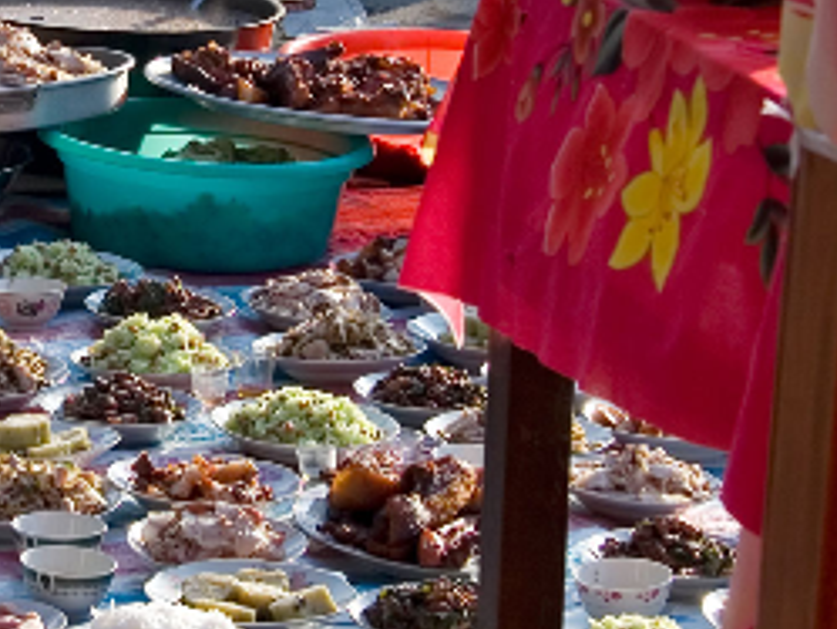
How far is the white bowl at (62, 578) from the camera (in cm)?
333.0
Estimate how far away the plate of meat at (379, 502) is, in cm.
345.1
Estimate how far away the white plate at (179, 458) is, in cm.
364.3
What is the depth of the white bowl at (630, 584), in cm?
330.3
